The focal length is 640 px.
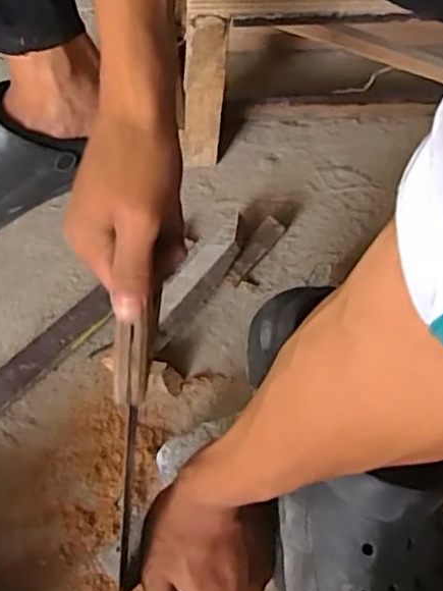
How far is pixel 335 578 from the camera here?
38.3cm

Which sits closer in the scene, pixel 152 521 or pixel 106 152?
pixel 106 152

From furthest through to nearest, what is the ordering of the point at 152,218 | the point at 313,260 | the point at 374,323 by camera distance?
the point at 313,260 → the point at 152,218 → the point at 374,323

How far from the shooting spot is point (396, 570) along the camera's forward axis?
394 millimetres

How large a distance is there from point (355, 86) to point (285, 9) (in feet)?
0.784

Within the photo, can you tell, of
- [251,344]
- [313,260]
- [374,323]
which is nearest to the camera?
[374,323]

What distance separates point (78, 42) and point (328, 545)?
1.421ft

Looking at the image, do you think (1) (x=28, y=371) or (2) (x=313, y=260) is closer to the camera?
(1) (x=28, y=371)

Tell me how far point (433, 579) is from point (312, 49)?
54.5 cm

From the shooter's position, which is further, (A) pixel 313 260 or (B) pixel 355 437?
(A) pixel 313 260

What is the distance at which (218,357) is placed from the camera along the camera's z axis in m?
0.584

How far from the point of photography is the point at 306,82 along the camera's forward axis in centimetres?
69.1

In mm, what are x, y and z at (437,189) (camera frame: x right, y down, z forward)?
(57, -29, 178)

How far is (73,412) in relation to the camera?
553mm

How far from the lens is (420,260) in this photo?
0.180 metres

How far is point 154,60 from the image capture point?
33.2 cm

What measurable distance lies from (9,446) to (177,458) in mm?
158

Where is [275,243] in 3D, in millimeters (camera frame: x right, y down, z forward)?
(50, -51, 630)

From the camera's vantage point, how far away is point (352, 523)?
0.382 metres

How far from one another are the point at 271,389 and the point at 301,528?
136 millimetres

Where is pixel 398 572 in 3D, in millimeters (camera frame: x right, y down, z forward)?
(101, 161, 394)

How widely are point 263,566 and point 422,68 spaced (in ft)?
1.500

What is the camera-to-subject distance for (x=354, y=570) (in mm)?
382
